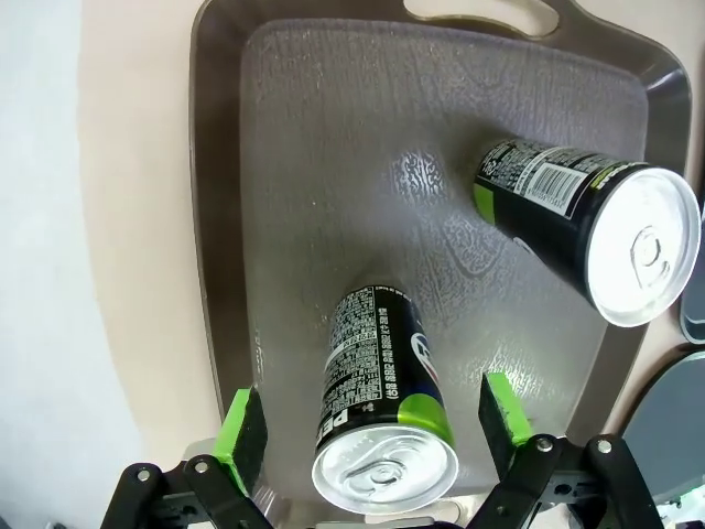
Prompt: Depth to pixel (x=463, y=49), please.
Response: ~182 mm

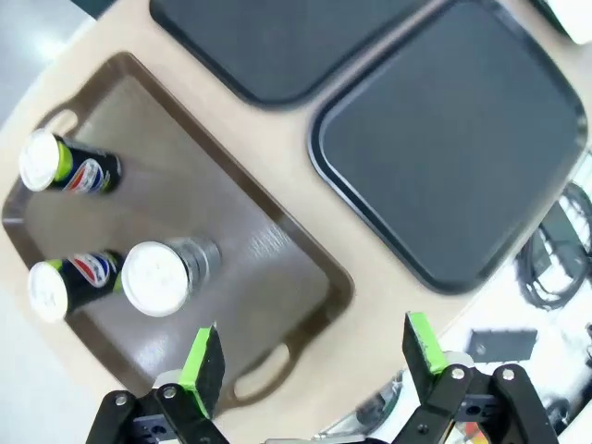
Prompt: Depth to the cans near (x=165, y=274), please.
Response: ~224 mm

